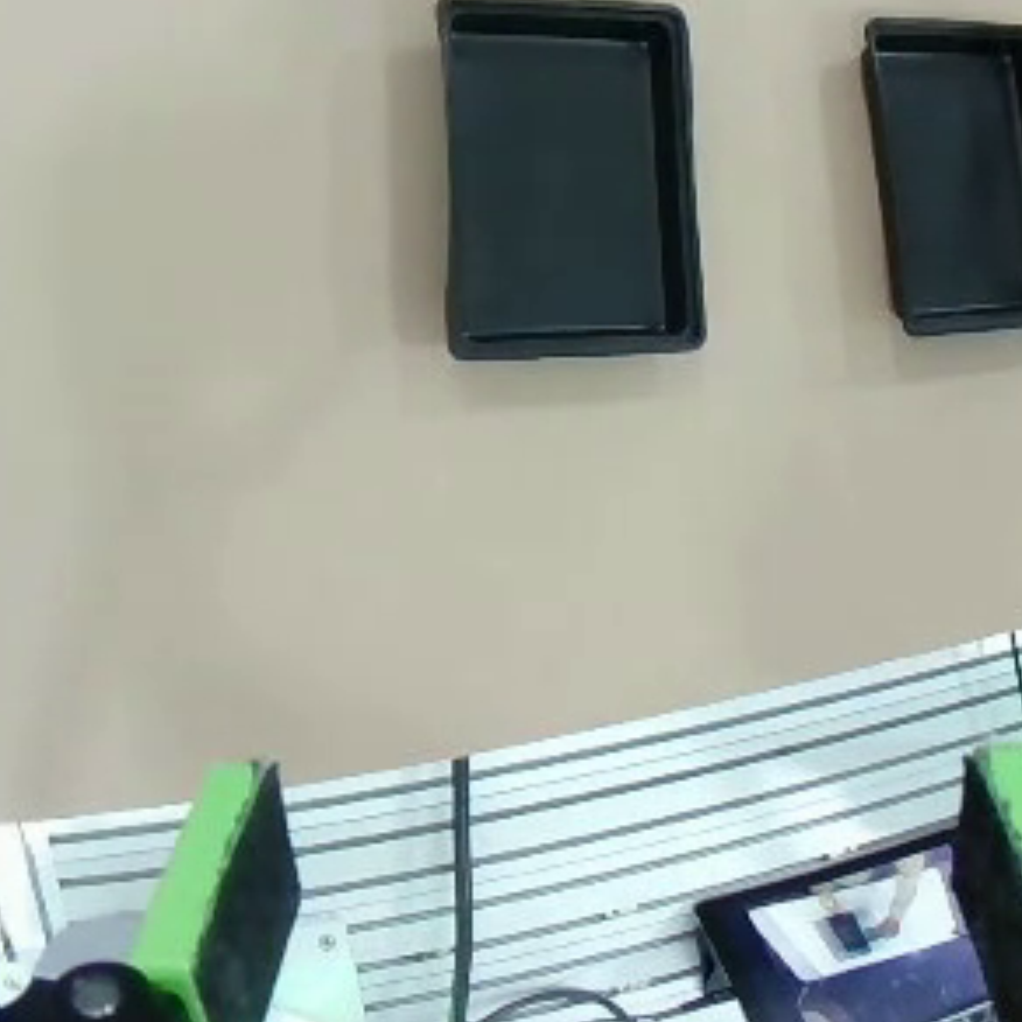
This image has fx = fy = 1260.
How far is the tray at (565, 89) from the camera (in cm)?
67.2
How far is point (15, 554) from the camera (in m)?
0.574
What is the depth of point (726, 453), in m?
0.701
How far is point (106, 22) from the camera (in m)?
0.592
